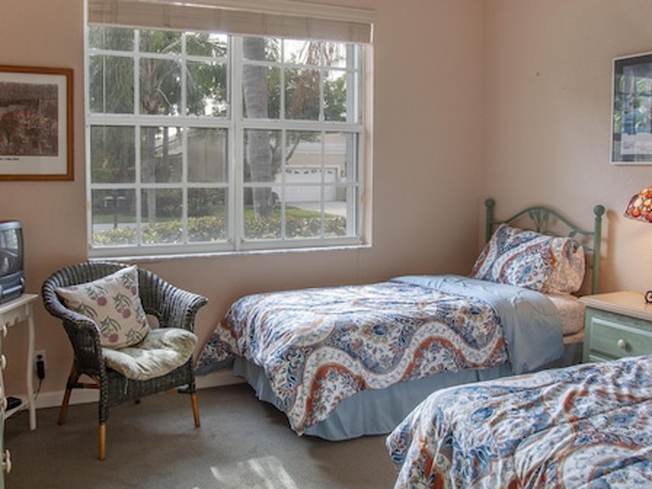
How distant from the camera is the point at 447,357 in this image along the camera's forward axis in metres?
3.47

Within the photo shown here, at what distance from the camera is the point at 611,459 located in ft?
5.62

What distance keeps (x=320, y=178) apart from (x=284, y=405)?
180 cm

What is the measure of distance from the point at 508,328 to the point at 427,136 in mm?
1641

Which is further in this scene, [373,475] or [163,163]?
[163,163]

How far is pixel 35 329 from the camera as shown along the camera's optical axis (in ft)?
11.6

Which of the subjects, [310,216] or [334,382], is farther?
[310,216]

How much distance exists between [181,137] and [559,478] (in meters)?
2.98

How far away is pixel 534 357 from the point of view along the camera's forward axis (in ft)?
12.1

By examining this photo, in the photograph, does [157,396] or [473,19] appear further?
[473,19]

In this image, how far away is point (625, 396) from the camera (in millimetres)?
2169

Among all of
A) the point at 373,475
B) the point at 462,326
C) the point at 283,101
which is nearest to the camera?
the point at 373,475

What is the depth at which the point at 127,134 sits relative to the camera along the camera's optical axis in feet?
12.4

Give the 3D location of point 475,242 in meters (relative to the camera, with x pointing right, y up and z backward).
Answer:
(1.13, 0.02, -4.97)

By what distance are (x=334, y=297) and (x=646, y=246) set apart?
5.91 ft

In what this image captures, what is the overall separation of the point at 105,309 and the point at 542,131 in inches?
120

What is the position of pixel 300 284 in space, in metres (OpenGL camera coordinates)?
(-0.17, -0.27, -4.28)

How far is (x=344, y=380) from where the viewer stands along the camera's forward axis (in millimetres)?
3141

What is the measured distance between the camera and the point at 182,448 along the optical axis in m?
3.07

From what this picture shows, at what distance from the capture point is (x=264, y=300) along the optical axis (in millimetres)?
3698

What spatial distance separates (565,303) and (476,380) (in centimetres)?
74

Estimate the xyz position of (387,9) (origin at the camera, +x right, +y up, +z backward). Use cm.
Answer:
(42, 163, -442)

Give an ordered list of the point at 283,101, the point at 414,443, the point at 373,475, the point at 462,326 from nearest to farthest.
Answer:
1. the point at 414,443
2. the point at 373,475
3. the point at 462,326
4. the point at 283,101
